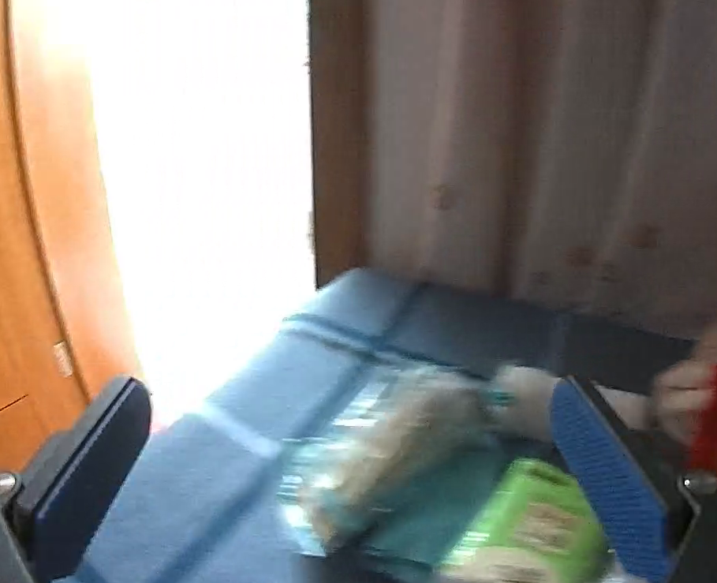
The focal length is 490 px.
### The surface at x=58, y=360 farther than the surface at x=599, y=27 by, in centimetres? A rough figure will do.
77cm

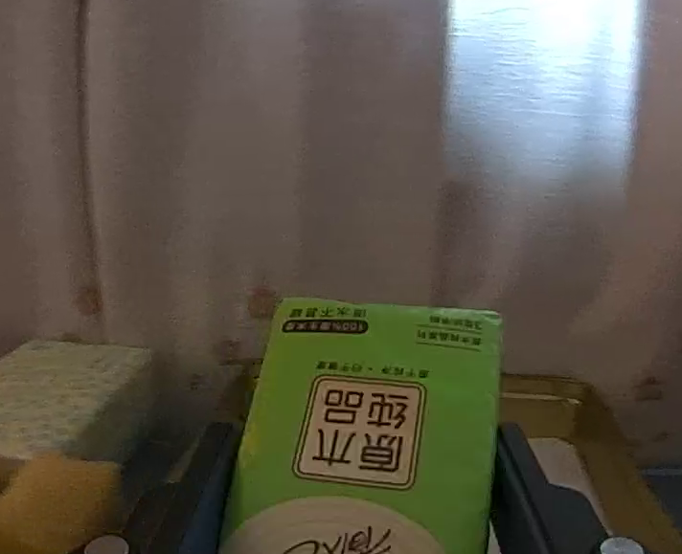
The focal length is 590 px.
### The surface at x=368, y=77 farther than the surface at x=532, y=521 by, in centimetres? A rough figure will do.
18cm

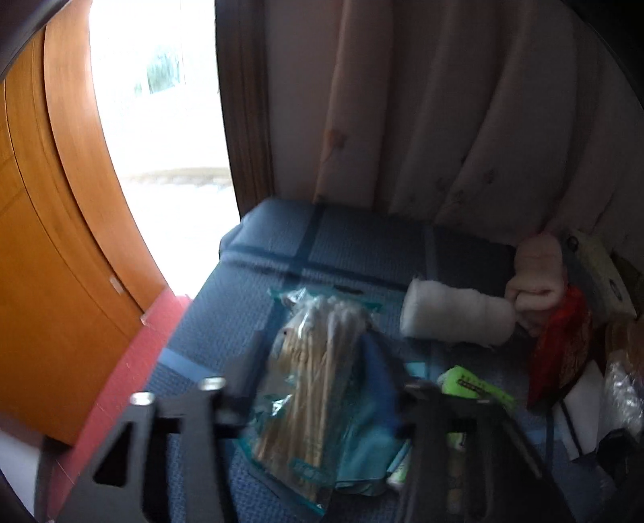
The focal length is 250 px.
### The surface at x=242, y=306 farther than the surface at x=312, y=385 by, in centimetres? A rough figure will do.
6cm

